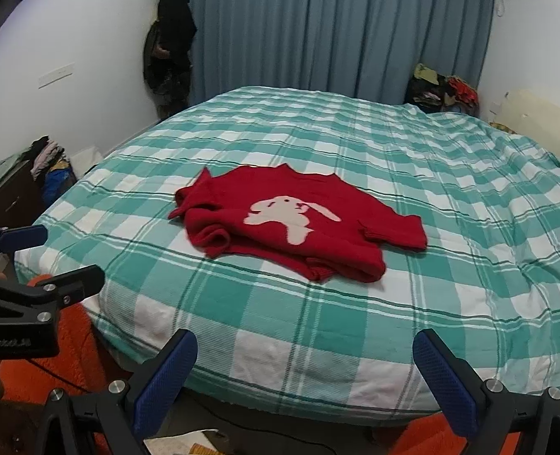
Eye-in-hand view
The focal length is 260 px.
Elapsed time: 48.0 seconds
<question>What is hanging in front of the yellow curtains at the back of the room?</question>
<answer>The curtains are blue-grey, not yellow; a dark item hangs beside them.</answer>
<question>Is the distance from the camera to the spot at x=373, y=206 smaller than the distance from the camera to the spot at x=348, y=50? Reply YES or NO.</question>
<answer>YES</answer>
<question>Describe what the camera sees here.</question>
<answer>A crumpled red garment with a pale printed design lies on a bed with a green and white checked cover. Black gripper parts show at the left and bottom edges of the view. Blue-grey curtains hang at the back, and dark items are piled or hanging around the edges of the room.</answer>
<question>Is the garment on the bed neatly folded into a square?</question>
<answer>No, it's crumpled.</answer>
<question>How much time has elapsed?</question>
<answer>48.0 seconds</answer>
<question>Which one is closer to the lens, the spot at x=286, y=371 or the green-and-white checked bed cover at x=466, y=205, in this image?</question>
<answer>The spot at x=286, y=371, by the look of it.</answer>
